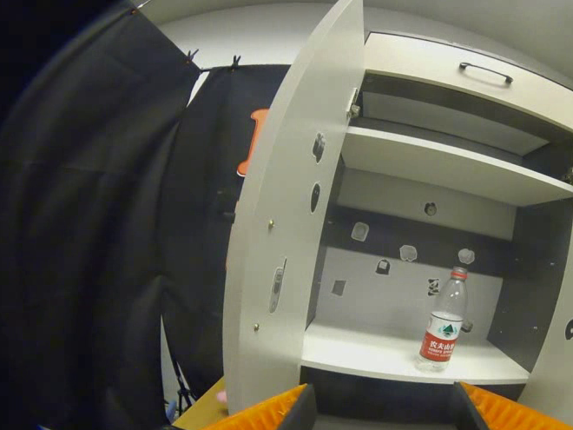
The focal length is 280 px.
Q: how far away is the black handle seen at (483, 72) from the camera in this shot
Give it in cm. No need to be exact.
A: around 38 cm
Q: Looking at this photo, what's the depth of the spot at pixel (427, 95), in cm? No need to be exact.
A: around 47 cm
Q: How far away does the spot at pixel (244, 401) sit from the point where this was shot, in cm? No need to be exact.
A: around 18 cm
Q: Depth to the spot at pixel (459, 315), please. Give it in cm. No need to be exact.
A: around 36 cm
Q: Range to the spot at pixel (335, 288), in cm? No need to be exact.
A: around 68 cm
